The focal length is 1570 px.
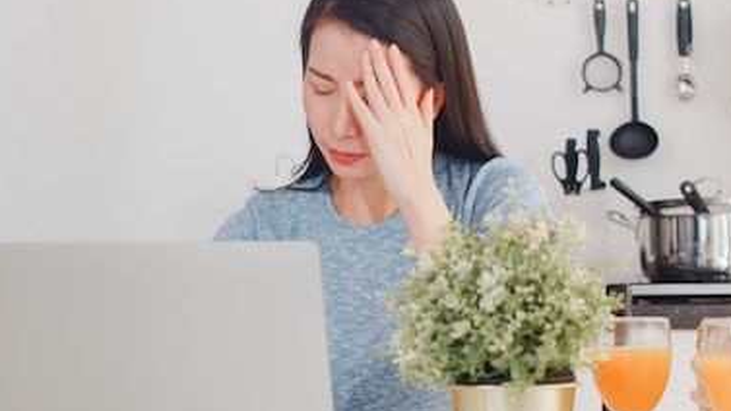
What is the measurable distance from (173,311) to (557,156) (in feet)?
6.56

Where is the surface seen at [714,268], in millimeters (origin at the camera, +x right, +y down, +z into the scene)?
(634, 114, 2876)

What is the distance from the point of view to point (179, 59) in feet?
11.2

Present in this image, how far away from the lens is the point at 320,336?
4.23ft

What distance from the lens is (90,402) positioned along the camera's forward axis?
1369 millimetres

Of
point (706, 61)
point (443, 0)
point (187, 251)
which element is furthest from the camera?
point (706, 61)

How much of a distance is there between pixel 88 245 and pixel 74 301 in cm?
5

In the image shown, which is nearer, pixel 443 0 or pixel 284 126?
pixel 443 0

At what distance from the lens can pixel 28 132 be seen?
352 cm

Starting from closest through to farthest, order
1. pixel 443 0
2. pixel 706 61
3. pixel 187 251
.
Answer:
pixel 187 251, pixel 443 0, pixel 706 61

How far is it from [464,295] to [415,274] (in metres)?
0.05

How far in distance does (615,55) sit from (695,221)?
1.64 feet

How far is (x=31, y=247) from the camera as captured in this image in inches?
54.4

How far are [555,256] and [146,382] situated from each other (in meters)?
0.38

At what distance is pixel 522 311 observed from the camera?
1.21m

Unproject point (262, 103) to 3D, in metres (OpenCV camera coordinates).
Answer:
(-0.22, -0.22, 3.39)

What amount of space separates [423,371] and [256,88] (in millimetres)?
2195

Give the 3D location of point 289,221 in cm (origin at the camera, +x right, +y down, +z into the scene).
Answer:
(-10, 2, 206)

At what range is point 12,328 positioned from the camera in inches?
54.9

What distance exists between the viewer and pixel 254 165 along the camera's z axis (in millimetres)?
3393

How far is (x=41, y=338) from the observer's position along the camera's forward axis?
1380mm

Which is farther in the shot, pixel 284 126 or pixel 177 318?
pixel 284 126
